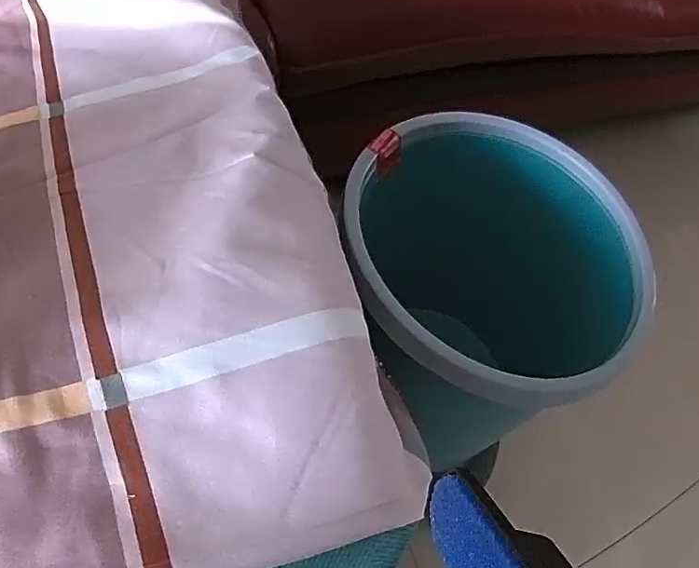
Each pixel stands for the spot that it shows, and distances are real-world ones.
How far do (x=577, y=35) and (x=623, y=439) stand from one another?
58.8 cm

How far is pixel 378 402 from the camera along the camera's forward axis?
0.234 metres

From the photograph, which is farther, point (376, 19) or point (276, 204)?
point (376, 19)

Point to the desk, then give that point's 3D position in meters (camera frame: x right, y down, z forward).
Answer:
[167,239], at (-0.086, -0.022, 0.264)

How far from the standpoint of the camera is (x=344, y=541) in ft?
0.646

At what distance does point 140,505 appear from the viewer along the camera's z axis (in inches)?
7.61

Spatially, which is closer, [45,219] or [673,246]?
[45,219]

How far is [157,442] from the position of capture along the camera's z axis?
20.9 centimetres

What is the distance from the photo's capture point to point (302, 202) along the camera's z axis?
0.291 metres

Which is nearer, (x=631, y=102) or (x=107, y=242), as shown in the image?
(x=107, y=242)

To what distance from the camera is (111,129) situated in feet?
1.012

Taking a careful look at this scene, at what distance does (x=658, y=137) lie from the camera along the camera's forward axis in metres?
1.208

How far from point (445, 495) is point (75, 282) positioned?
20.6cm

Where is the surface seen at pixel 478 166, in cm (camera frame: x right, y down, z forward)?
(11.0, -9.6, 46.3)

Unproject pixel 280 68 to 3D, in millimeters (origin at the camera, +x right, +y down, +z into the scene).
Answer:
(-66, -239, 603)

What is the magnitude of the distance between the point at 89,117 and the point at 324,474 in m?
0.252

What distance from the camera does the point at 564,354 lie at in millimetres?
476

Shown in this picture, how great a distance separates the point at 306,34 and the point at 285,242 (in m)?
0.419
